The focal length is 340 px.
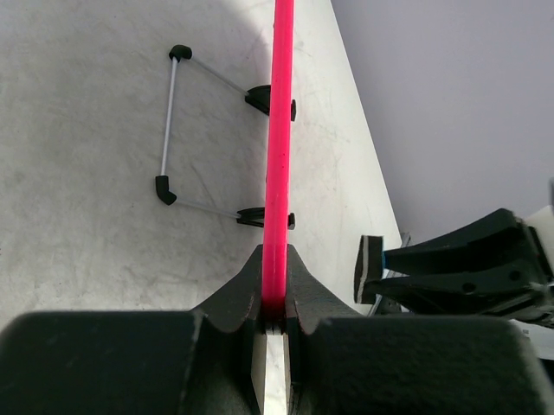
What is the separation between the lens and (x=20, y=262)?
205mm

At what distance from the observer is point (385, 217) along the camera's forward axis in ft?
2.437

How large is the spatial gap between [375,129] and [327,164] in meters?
0.277

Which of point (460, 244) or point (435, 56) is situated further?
point (435, 56)

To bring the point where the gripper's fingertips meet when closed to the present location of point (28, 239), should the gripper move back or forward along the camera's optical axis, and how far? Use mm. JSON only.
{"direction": "forward", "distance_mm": 60}

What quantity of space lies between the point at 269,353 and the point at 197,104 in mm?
273

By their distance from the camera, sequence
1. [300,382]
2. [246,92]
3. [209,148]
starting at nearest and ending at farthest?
[300,382], [209,148], [246,92]

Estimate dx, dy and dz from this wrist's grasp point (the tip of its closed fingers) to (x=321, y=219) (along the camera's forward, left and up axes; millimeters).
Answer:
(359, -65, 8)

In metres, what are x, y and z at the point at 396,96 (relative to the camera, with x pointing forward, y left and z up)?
(0.719, -0.249, 0.248)

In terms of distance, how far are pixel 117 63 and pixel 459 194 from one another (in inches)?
27.67

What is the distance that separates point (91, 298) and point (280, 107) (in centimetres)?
20.2

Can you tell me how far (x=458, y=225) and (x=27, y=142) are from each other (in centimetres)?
79.2

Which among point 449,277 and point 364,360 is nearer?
point 364,360

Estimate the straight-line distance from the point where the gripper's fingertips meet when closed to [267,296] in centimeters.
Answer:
5.2

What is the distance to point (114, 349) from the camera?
31 mm

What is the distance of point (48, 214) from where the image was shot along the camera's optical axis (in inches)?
8.68

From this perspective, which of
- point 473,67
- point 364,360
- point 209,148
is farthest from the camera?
point 473,67

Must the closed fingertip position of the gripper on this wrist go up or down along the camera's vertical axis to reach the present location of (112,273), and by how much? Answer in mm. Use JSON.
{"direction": "down", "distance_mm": 27}

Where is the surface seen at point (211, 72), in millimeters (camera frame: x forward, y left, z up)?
(365, 73, 152)

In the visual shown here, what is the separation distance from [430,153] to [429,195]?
98 mm

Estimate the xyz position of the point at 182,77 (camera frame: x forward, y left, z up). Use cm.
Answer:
(33.2, 9.5, 13.3)

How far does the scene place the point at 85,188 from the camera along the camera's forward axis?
0.242m

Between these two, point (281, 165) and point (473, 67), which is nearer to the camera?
point (281, 165)

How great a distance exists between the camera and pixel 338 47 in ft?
2.177

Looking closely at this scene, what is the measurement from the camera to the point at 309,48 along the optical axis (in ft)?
1.853

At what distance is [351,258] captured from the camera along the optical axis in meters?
0.573

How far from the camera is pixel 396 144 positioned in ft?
2.488
